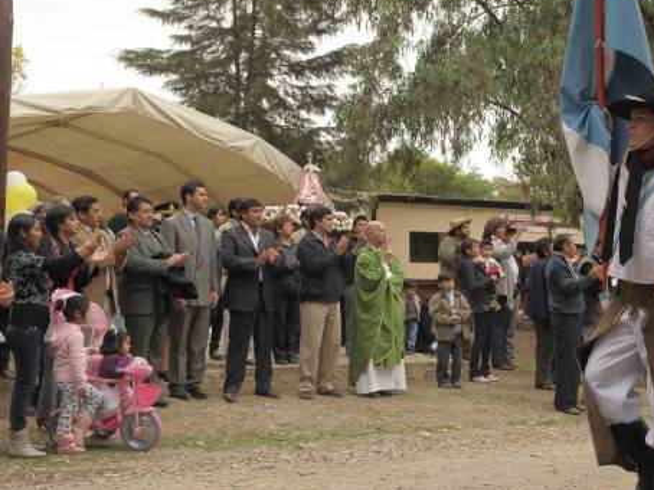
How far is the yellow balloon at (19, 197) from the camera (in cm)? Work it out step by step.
Endpoints: (21, 182), (21, 212)
Real size ≈ 28.5 cm
Size in pixels = 212 − 182 = 30 px
Focal length ≈ 1040 px
Distance = focal length × real size ÷ size in pixels = 1040 × 28.5 ÷ 30 = 988.0 cm
